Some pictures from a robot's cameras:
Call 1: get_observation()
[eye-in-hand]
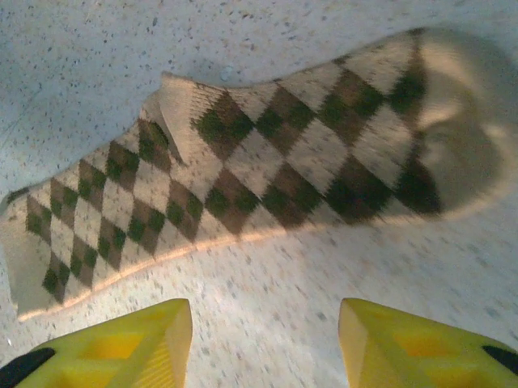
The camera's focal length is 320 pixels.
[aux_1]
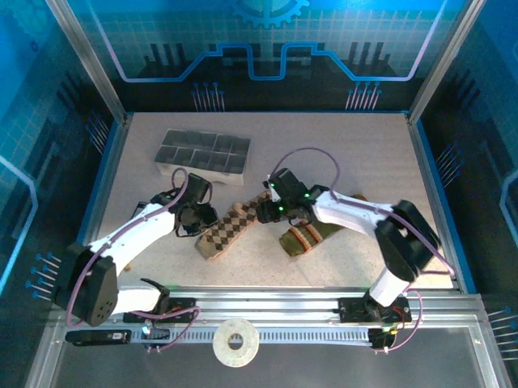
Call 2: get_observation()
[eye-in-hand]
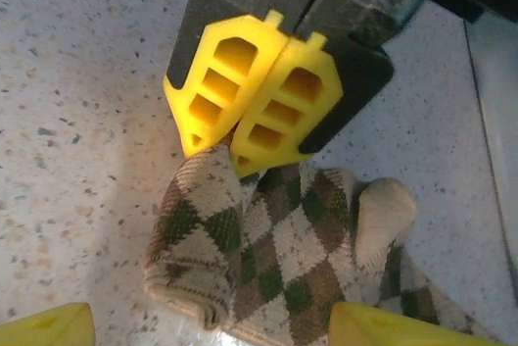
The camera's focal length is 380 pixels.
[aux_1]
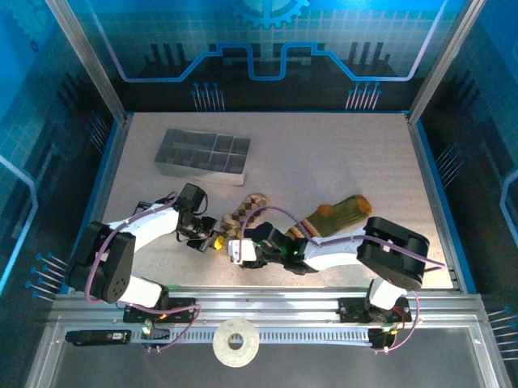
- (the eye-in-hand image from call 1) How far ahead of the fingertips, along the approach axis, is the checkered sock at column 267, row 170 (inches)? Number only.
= 3.0
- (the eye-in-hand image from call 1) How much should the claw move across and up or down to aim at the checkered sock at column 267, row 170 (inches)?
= 0.1 to the right, 0.6 up
